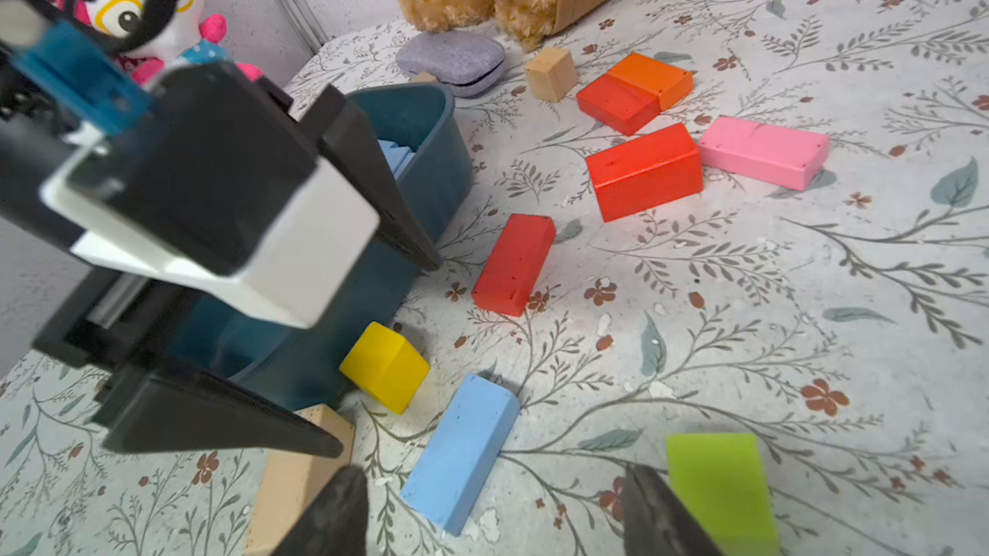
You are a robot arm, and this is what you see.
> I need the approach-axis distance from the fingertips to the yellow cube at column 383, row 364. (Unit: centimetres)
Estimated 12.4cm.
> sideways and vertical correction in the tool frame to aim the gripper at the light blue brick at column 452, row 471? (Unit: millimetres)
To line the gripper up with the light blue brick at column 452, row 471 in its own frame, it should move 20mm to the left and 93mm down.
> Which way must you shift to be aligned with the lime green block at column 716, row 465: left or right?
Easy: right.
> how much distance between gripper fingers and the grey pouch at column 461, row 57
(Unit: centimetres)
Approximately 39.4cm.
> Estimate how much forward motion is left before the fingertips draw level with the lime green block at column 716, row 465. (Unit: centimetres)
It's 4.5cm.
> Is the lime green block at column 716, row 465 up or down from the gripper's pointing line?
In the end effector's frame, pointing straight at the lime green block at column 716, row 465 requires the gripper to move down.
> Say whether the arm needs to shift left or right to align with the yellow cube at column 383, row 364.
My answer: left.
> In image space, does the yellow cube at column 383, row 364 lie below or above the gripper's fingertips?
The yellow cube at column 383, row 364 appears above the gripper's fingertips in the picture.
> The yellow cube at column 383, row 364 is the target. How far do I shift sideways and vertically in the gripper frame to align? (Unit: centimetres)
To line the gripper up with the yellow cube at column 383, row 364 in its own frame, it should move 6.0cm to the left and 7.8cm down.
